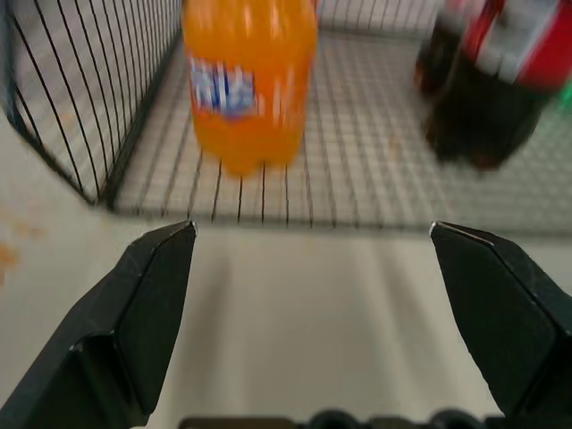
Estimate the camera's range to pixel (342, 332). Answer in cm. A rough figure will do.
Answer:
15cm
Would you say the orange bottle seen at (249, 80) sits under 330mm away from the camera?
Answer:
Yes
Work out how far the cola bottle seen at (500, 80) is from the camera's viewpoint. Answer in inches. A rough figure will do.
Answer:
7in
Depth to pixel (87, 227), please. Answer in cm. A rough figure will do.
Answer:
17cm
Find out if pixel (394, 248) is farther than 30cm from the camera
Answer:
No
